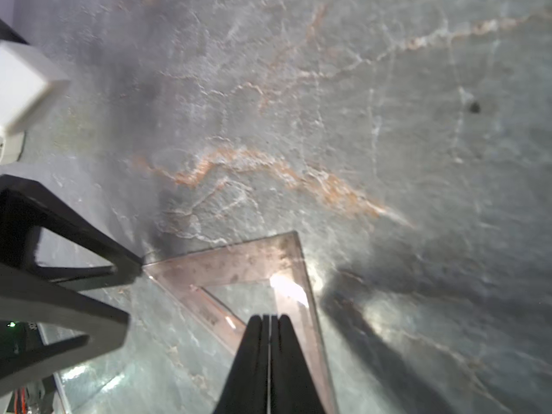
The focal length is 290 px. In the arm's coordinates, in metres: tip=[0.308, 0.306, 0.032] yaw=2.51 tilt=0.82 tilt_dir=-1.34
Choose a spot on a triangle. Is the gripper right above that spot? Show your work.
Triangle: pixel (239, 261)
Going straight down, the gripper lands at: (304, 310)
Error right in the picture ~ -0.035 m
Error up in the picture ~ 0.012 m
Picture right, in the arm's axes = (cos(yaw), sin(yaw)) = (cos(2.51), sin(2.51)) = (-0.807, 0.590)
Picture up, in the arm's axes = (-sin(yaw), cos(yaw)) = (-0.590, -0.807)
Move = error right * picture right + error up * picture up = -0.035 * (-0.807, 0.590) + 0.012 * (-0.590, -0.807) = (0.021, -0.030) m
Goal = tip + move = (0.308, 0.306) + (0.021, -0.030) = (0.329, 0.276) m
Distance to move = sqrt(0.021**2 + (-0.030)**2) = 0.037 m
Lined up (within 0.02 m)? 0.037 >= 0.02, so no
